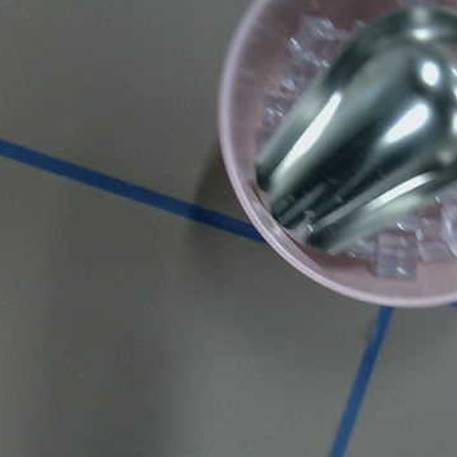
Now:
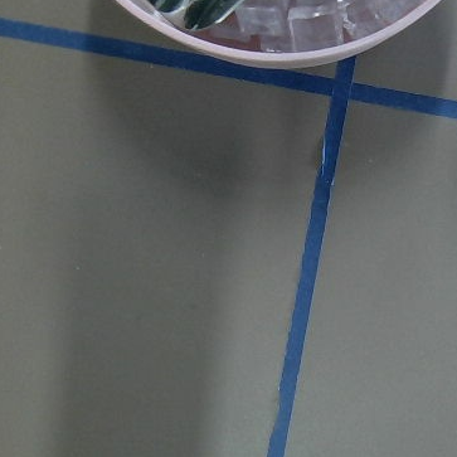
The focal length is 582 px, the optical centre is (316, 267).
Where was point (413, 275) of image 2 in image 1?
[430, 437]
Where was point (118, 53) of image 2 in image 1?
[216, 224]
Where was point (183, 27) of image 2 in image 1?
[296, 242]
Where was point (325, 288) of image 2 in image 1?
[357, 441]
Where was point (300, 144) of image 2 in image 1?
[355, 319]
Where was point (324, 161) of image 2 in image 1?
[373, 336]
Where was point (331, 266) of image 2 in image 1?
[365, 422]
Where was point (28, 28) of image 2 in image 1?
[142, 191]
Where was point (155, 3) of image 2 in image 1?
[276, 220]
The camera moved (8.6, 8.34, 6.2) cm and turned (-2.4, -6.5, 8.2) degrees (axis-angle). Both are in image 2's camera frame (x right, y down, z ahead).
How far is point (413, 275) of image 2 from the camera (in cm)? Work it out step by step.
Same point in image 1: (430, 437)
Lens distortion: small
Corrected for the turn = (430, 437) rotated by (2.4, 6.5, -8.2) degrees = (521, 393)
Shift in y = 393 - 275 = 118 px
Pixels from centre = 393 - 267 = 126 px
Depth = (focal length * move down - pixels from centre * move ahead) / shift = (582 * 8.34 - 126 * 6.2) / 118 = (4853.88 - 781.2) / 118 = 4072.68 / 118 = 34.5 cm
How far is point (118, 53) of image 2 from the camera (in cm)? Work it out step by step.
Same point in image 1: (216, 224)
Lens distortion: small
Corrected for the turn = (216, 224) rotated by (2.4, 6.5, -8.2) degrees = (276, 210)
Shift in x = 276 - 118 = 158 px
Pixels from centre = 276 - 316 = -40 px
Depth = (focal length * move right - pixels from centre * move ahead) / shift = (582 * 8.6 - (-40) * 6.2) / 158 = (5005.2 - (-248)) / 158 = 5253.2 / 158 = 33.2 cm
